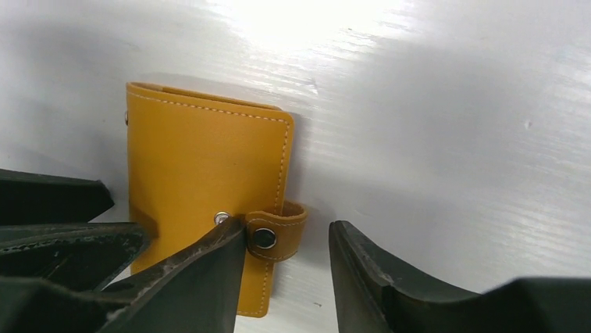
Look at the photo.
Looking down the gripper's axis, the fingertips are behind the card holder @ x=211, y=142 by 22 mm.
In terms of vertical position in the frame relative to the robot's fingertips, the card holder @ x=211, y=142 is further up.
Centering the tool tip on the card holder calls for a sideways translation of 31 mm left.
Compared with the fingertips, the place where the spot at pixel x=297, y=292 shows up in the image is lower.
